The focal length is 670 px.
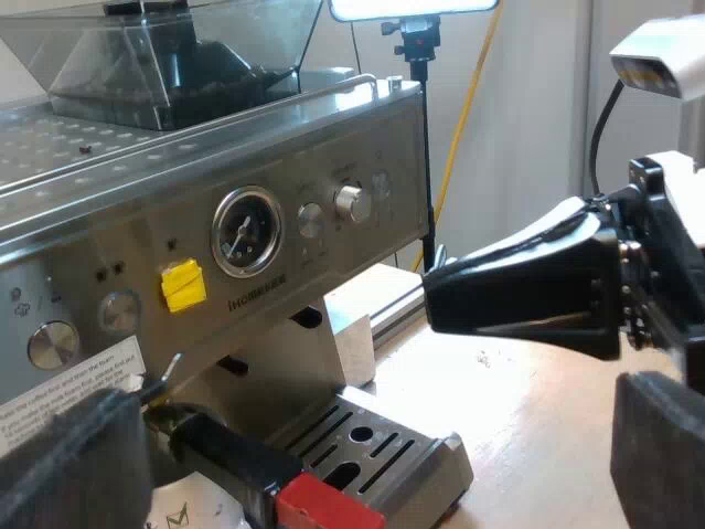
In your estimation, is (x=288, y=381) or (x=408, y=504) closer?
(x=408, y=504)

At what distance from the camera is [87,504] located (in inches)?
3.94

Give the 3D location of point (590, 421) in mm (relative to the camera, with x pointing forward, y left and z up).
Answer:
(602, -215, -142)

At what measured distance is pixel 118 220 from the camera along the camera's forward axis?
274mm

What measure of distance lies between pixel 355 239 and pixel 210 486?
165 millimetres

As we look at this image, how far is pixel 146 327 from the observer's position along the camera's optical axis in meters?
0.296

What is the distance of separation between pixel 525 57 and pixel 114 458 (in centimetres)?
143.7

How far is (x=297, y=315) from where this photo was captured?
17.35 inches

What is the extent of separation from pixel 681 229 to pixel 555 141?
4.254 feet

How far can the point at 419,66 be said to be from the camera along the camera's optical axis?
97.1cm

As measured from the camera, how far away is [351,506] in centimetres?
27.9

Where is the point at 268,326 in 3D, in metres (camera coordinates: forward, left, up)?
(0.353, 0.044, -0.033)

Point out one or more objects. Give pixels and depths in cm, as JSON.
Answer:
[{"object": "light stand", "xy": [419, 33], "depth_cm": 94.7}, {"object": "bean hopper", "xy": [166, 55], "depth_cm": 33.7}, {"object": "drip tray", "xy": [430, 469], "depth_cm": 49.1}]

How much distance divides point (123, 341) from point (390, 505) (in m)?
0.253

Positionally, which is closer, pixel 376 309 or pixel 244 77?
pixel 244 77

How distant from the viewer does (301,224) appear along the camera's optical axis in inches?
14.07

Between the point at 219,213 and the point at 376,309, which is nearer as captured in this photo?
the point at 219,213

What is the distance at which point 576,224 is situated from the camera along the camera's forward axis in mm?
262
